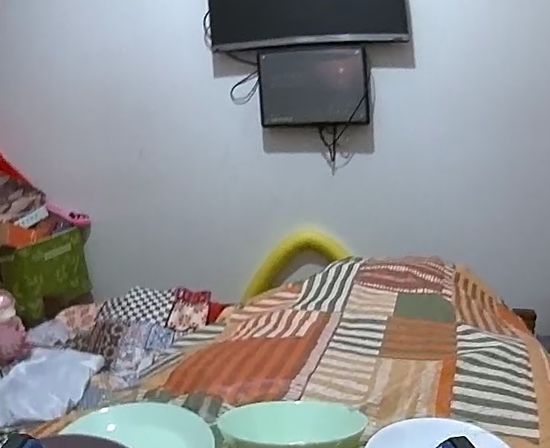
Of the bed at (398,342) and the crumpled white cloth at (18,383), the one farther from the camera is the crumpled white cloth.
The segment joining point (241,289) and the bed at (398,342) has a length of 1.26 metres.
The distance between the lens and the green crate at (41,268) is 1.64 metres.
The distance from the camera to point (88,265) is 2.02 metres.
